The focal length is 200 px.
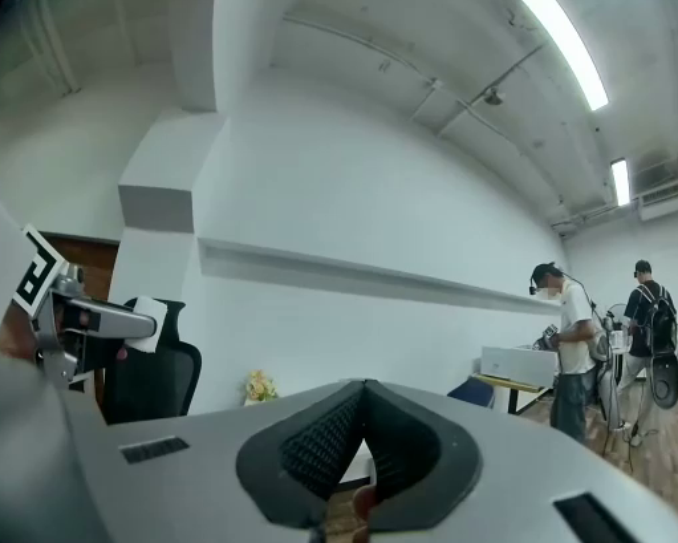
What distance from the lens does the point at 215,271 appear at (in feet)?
3.30

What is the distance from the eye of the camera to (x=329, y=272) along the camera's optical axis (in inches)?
47.36

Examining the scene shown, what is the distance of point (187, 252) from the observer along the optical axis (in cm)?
81.4

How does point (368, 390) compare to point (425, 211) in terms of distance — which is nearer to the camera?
point (368, 390)

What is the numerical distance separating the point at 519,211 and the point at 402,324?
96.02 inches

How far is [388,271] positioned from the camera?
47.88 inches

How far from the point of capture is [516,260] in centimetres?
173.0

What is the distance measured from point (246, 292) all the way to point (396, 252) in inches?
34.97

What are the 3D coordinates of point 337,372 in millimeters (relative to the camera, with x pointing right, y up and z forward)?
(-17, -584, 1085)

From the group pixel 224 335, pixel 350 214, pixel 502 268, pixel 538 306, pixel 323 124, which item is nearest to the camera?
pixel 224 335

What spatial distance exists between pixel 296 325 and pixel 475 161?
2.54 m

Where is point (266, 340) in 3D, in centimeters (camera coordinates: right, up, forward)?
(-39.2, -36.0, 101.1)

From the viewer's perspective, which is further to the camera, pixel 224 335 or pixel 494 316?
pixel 494 316

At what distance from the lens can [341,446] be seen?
0.242ft

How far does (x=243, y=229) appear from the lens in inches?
37.42

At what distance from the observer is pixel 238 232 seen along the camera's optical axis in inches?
37.00

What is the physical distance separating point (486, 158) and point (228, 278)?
2.84m

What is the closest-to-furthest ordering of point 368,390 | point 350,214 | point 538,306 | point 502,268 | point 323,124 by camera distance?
point 368,390
point 350,214
point 323,124
point 502,268
point 538,306

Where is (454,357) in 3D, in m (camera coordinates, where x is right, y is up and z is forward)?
(0.922, -0.696, 1.370)

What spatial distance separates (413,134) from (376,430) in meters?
2.09

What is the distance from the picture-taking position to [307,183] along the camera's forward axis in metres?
1.11

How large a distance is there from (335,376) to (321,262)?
665mm

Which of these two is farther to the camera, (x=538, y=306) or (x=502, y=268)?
(x=538, y=306)
